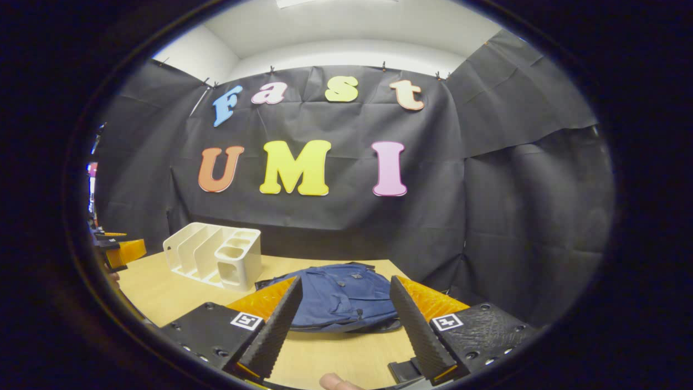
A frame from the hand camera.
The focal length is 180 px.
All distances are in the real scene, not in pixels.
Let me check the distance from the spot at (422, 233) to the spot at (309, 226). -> 553 mm.
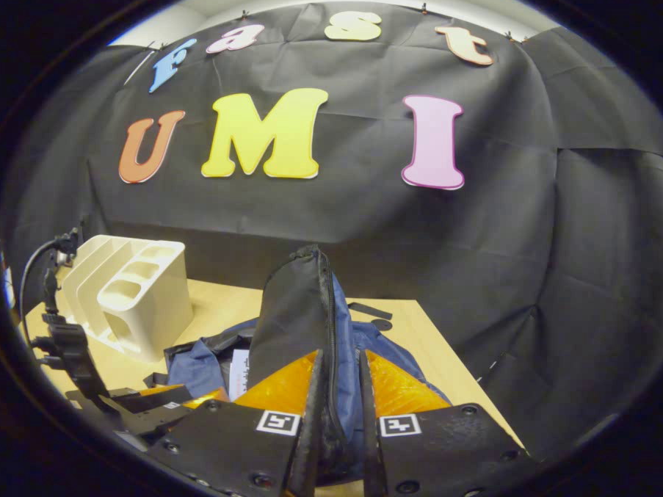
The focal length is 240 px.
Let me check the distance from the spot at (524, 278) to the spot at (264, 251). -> 769 mm.
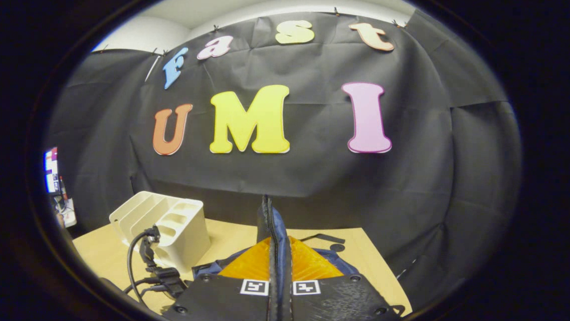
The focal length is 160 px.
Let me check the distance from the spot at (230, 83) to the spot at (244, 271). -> 784 mm.
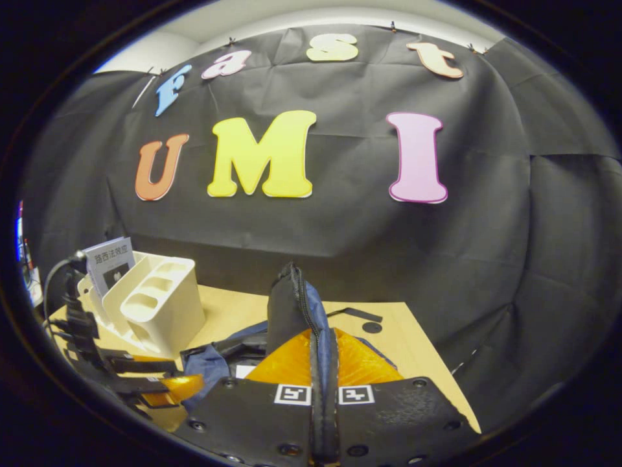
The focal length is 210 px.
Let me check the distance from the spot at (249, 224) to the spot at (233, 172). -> 196 mm.
